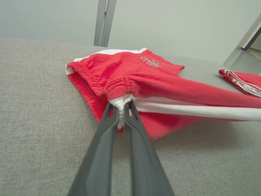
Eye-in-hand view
Question: How far does the camera sit from the shorts seen at (160, 79) (cm)?
Answer: ~12.5 centimeters

Question: From this vantage point, how far off is the spot at (57, 85) (cm)?
Answer: ~20.5 centimeters

Question: The spot at (201, 111) further away than the spot at (191, 151)? True or false?
Answer: false

Question: quick check: the spot at (76, 20) or the spot at (210, 29) closer to cam?
Answer: the spot at (76, 20)

Question: Need depth of the spot at (220, 108) from the camera. (Unit: cm)
Answer: ~14.1 centimeters

